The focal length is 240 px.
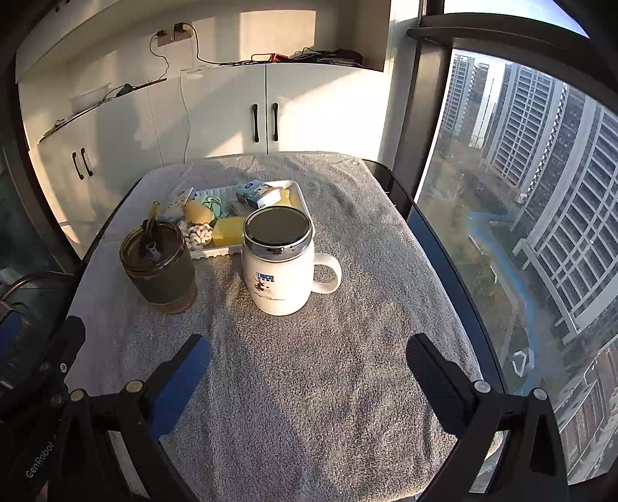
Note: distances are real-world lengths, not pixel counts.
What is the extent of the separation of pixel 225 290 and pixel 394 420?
0.930 feet

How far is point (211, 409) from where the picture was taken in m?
0.214

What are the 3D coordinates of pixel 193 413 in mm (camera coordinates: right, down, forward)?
(-133, 183, 206)

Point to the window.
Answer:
[543,199]

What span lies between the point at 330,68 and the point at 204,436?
87.0 cm

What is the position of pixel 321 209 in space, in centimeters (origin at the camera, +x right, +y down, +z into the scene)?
(2.5, -8.5, 48.6)

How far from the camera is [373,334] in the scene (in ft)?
0.970

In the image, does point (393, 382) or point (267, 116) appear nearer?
point (393, 382)

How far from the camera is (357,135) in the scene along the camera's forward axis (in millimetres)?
751

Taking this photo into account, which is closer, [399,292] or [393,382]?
[393,382]

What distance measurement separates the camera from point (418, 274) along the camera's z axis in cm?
37.4

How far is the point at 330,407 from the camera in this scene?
0.227m

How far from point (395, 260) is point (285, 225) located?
0.737 ft

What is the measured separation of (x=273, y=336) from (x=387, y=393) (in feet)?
0.522

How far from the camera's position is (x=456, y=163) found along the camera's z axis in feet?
2.724

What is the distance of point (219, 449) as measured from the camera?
180 millimetres

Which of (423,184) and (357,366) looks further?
(423,184)

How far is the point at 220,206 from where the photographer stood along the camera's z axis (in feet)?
1.449
